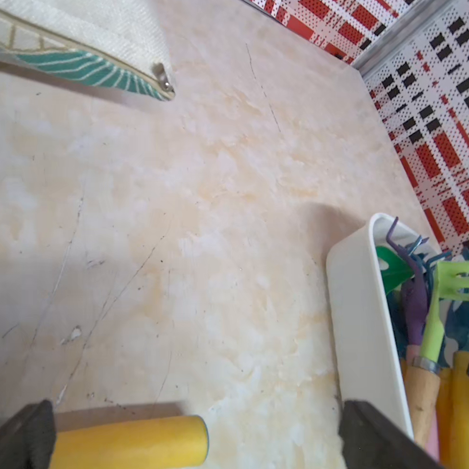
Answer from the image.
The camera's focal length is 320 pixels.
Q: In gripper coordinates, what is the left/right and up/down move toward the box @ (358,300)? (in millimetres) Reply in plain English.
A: The in-plane displacement from the gripper axis to the box @ (358,300) amounts to 151 mm right and 97 mm down.
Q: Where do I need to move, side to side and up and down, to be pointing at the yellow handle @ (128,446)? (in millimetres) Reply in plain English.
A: Move 36 mm left and 84 mm down to align with the yellow handle @ (128,446).
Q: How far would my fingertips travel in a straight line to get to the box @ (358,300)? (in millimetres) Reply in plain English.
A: That's about 254 mm.
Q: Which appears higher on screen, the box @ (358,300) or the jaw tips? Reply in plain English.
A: The box @ (358,300) is higher in the photo.
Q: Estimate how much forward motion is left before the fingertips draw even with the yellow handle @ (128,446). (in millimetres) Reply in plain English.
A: Still 45 mm.
